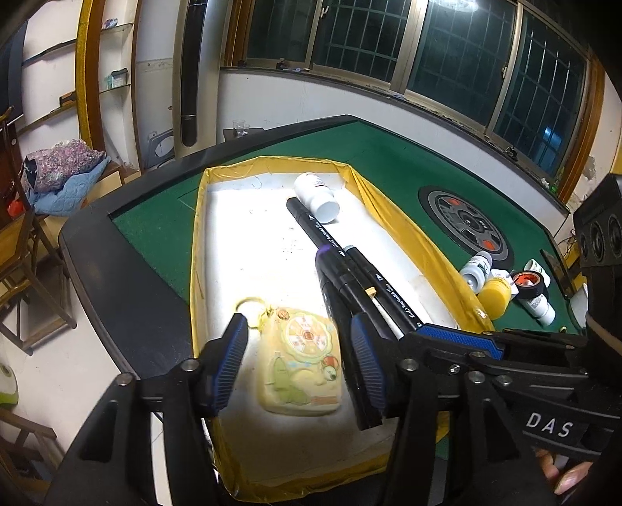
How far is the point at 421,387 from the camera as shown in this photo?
6.2 centimetres

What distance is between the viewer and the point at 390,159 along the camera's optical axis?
0.49m

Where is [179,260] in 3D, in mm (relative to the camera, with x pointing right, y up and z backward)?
(-106, -4, -195)

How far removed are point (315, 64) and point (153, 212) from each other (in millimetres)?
1674

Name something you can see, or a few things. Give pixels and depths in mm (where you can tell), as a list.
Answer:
- shallow yellow-rimmed tray (198, 241)
- pale yellow keychain pouch (301, 360): 128 mm
- green felt table (393, 164): 475 mm
- white bottle (317, 195): 243 mm

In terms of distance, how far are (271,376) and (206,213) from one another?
0.18 meters

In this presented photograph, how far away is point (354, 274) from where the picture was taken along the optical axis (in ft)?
0.61

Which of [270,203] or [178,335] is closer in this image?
[178,335]

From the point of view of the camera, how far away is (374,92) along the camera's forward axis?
1140 mm

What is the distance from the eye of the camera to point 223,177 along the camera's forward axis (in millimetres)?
261

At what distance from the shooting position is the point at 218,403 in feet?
0.22

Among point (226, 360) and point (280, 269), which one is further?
point (280, 269)

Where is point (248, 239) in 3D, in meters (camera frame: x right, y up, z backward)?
(-0.046, 0.014, -0.216)

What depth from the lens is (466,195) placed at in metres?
0.46

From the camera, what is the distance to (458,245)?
296 millimetres

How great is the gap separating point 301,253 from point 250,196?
0.324 ft

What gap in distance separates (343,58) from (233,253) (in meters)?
1.70

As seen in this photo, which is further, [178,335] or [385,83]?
[385,83]
